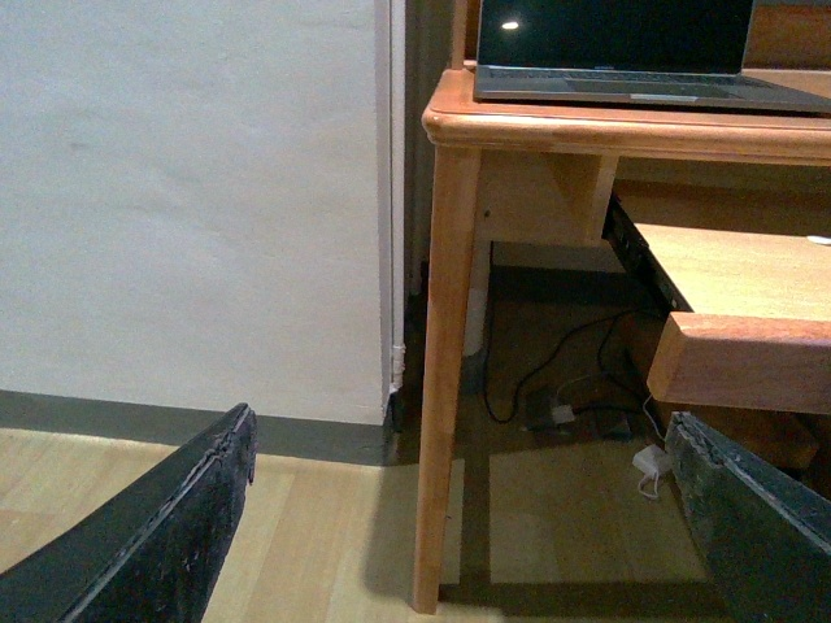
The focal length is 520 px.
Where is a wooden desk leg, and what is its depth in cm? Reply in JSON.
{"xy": [455, 182], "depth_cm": 42.6}
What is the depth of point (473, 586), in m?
0.82
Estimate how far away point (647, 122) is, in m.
0.38
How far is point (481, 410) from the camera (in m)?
1.17
